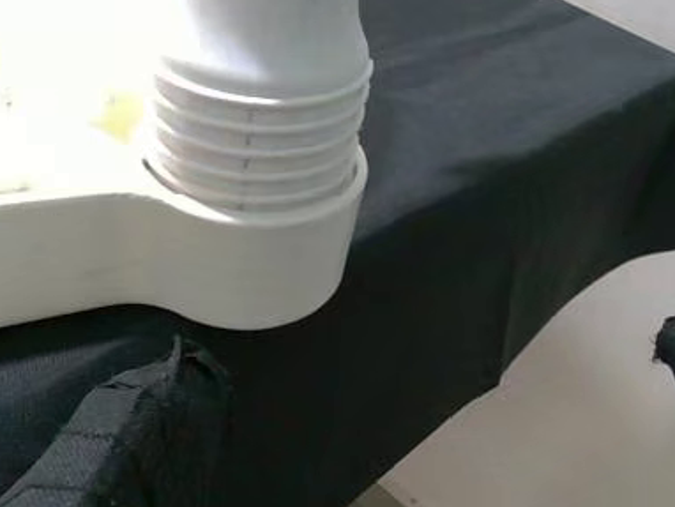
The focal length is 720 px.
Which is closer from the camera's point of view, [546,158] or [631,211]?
[546,158]

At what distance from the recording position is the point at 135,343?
0.172m

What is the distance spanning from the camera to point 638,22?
0.446 meters

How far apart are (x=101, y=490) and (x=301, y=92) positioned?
0.097 meters

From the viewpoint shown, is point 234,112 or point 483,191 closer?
point 234,112

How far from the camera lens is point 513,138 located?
279 millimetres

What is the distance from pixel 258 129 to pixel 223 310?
48 mm

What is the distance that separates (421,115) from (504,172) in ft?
0.131

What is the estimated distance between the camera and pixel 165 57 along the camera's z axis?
149 mm

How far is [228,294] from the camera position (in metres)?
0.172

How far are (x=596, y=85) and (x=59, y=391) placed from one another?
273 mm

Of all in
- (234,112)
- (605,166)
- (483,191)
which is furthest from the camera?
(605,166)

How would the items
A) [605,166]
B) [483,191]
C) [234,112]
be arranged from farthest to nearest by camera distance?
[605,166], [483,191], [234,112]

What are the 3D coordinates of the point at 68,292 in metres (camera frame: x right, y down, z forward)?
(-0.062, 0.009, 0.168)

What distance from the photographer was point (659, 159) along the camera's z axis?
1.249 ft

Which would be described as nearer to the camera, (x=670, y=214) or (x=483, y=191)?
(x=483, y=191)

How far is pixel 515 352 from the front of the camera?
12.78 inches

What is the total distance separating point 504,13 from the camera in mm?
386

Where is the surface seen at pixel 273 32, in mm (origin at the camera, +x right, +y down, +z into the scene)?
(-13, -43, 143)

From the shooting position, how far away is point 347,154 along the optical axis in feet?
0.540

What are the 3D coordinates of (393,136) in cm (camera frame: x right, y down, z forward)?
(2.0, -4.2, 26.2)

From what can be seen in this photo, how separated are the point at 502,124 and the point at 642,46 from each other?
156 mm

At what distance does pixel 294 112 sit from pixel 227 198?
25mm
